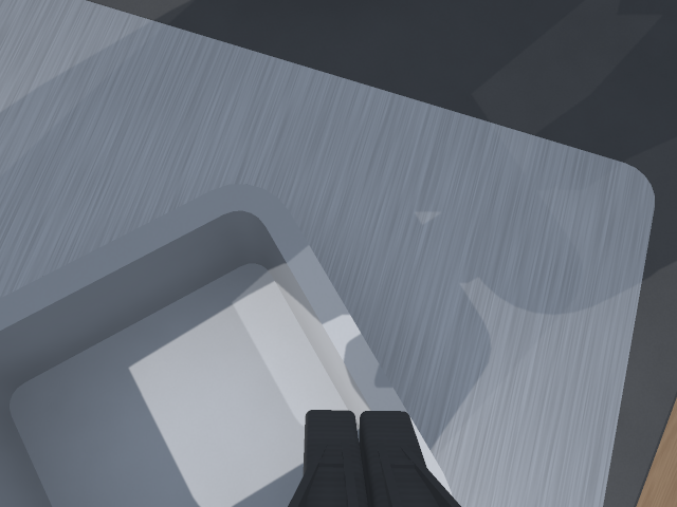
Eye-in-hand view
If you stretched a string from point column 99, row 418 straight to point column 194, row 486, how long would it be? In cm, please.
Around 4.1 cm.

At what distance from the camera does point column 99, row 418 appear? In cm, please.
Around 20.6 cm.

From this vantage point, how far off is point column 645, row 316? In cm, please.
Around 23.6 cm.

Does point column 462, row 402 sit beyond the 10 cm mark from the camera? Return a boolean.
True

